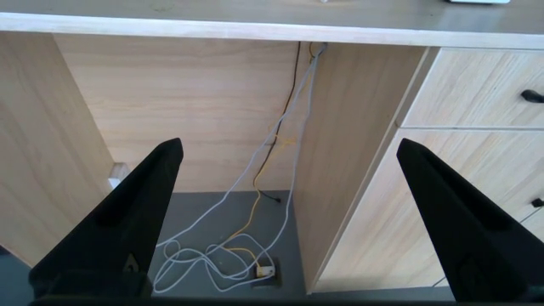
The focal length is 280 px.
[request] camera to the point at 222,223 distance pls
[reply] 117.6 centimeters
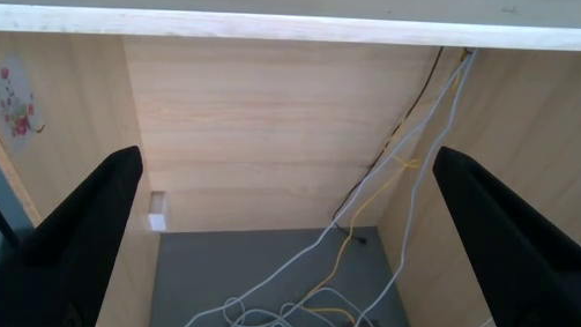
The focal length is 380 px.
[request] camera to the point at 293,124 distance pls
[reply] 95.7 centimeters
